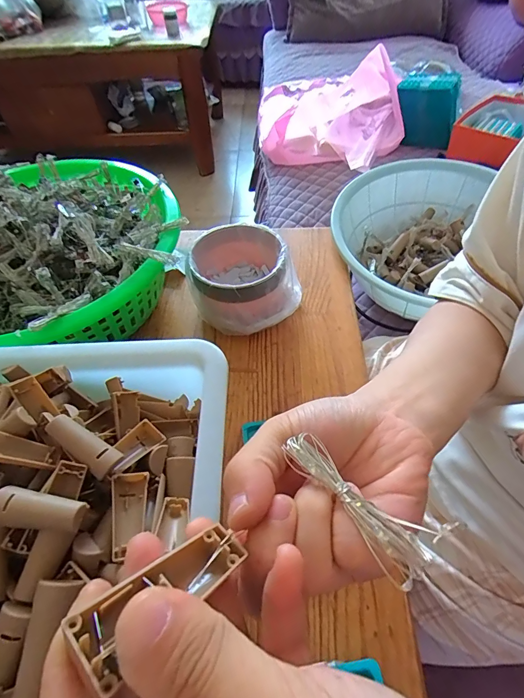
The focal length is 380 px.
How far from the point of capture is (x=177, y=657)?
87 mm

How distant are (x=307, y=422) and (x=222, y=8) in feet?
8.095

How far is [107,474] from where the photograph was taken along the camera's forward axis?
24.5 cm

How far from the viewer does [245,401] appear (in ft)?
1.399

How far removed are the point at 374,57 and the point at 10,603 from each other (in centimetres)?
99.7

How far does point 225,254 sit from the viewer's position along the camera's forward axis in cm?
50.4

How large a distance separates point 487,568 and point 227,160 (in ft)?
6.250

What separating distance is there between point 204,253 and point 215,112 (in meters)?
1.913

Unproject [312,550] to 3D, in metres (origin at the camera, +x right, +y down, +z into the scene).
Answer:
(0.017, 0.068, 0.128)

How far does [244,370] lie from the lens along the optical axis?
1.484 feet

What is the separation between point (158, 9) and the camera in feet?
4.481

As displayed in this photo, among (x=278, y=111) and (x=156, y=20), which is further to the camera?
(x=156, y=20)

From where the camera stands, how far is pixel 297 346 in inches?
18.46

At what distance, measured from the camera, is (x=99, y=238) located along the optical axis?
0.425 metres

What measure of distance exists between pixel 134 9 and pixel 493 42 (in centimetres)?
122.6

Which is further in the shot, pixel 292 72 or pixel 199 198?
pixel 199 198

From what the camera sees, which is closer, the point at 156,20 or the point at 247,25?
the point at 156,20

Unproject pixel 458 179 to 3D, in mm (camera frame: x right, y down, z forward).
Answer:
(340, -292, 634)

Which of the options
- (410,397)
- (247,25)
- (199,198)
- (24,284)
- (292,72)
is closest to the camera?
(410,397)

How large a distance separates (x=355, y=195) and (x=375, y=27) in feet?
3.919

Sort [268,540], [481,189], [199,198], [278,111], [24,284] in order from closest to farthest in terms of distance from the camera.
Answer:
[268,540], [24,284], [481,189], [278,111], [199,198]

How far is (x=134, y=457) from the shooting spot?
266 millimetres

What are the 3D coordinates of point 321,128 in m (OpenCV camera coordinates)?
(0.144, -0.527, 0.894)
